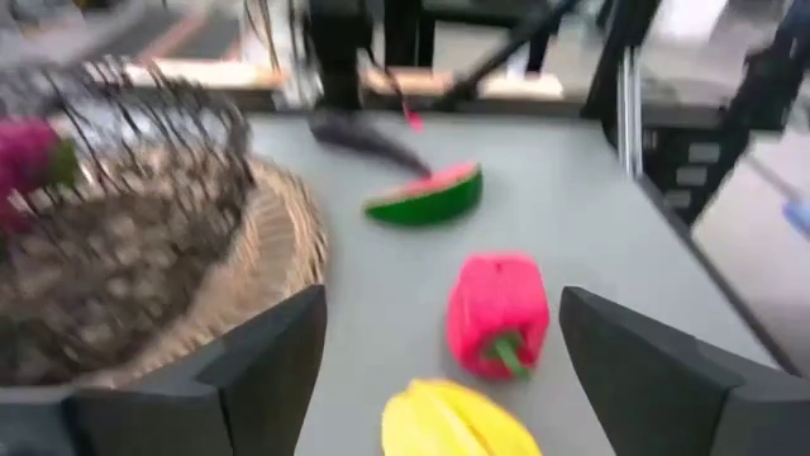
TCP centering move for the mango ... 1 cm right; 11 cm down
